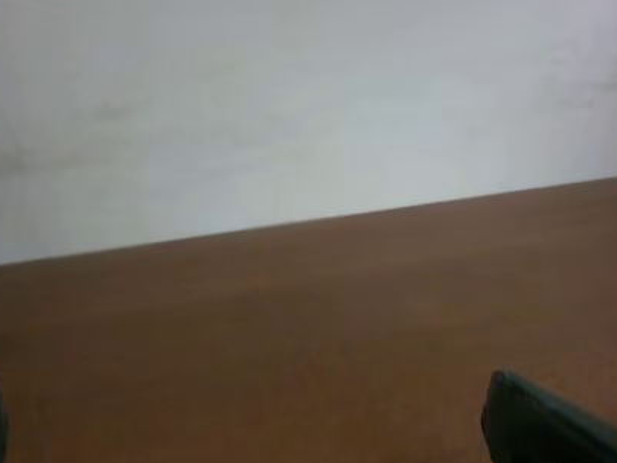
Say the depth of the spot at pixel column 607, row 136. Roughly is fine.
The depth is 29 inches.
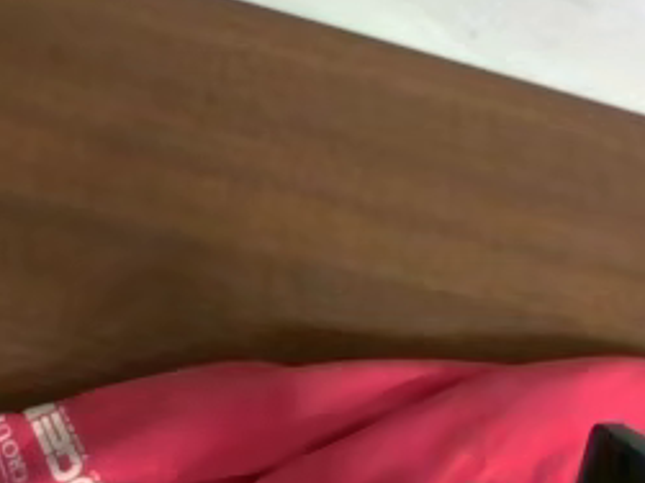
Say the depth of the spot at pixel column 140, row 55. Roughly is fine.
The depth is 18 inches.
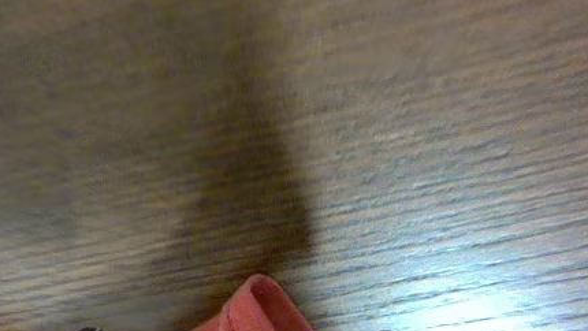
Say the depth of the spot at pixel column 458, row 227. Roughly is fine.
The depth is 5 inches.
